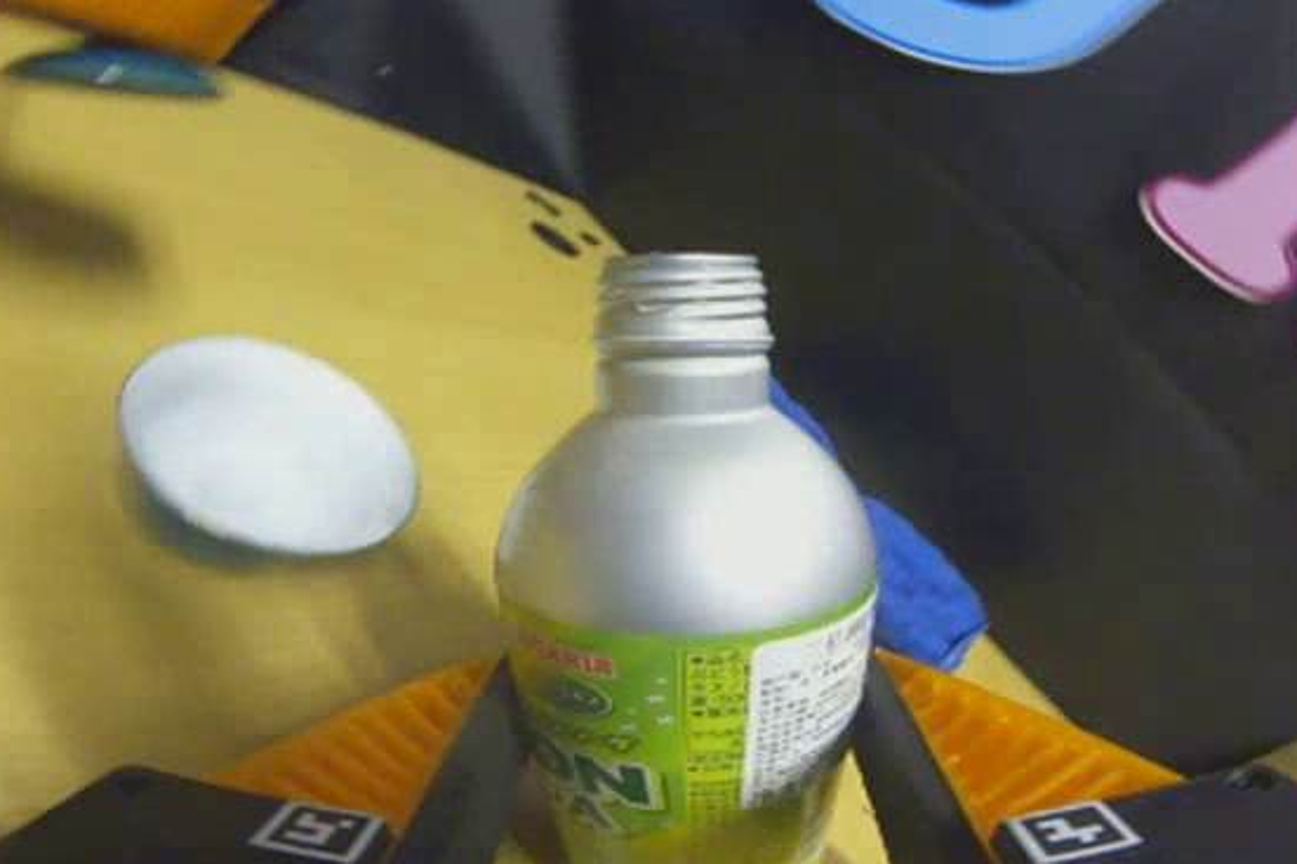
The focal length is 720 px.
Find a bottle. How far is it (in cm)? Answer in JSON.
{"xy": [681, 537], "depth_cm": 10.1}
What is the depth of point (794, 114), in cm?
53.9
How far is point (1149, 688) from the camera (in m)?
0.412
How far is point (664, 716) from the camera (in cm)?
10.2
